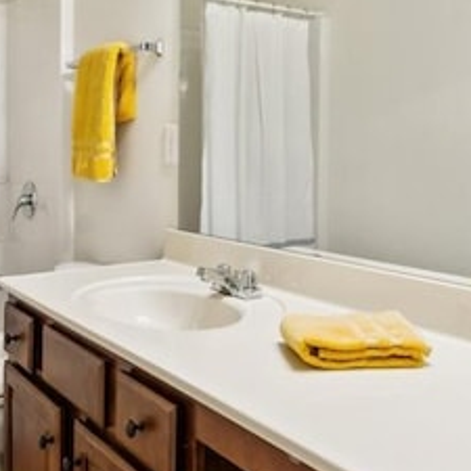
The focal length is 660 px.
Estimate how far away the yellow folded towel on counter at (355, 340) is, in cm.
109.1
